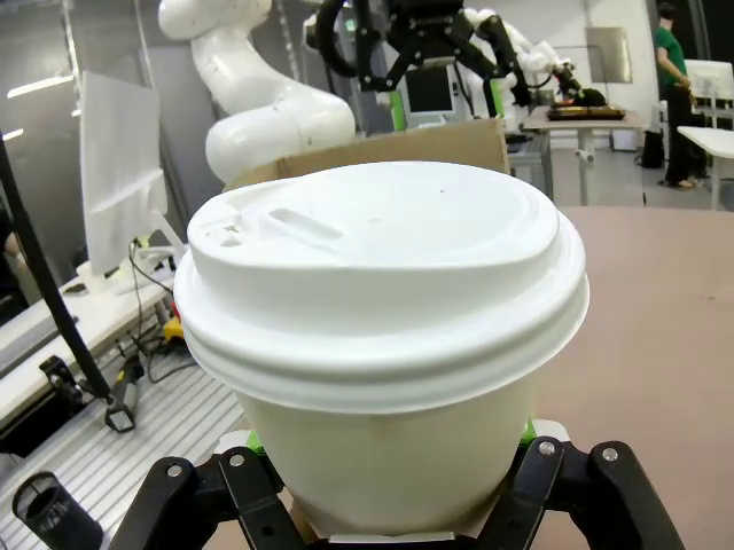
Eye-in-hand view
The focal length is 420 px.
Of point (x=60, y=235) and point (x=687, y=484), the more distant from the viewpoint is point (x=60, y=235).
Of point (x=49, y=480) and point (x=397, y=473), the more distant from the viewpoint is point (x=49, y=480).
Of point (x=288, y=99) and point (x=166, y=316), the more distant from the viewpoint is point (x=166, y=316).
